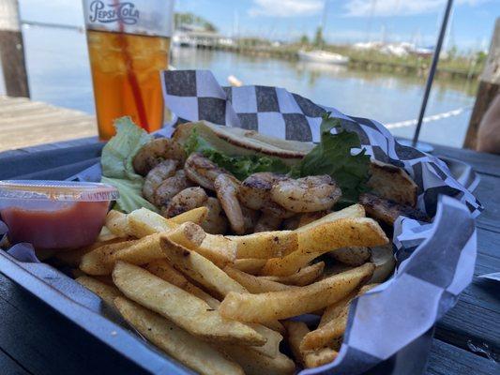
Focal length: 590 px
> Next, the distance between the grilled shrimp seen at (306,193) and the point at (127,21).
0.298 m
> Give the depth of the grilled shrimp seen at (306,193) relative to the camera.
0.398 m.
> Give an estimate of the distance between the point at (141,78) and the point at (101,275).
~0.302 m
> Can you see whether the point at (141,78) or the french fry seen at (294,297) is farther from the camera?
The point at (141,78) is further away.
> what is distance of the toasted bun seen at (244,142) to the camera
Close to 0.502 m.
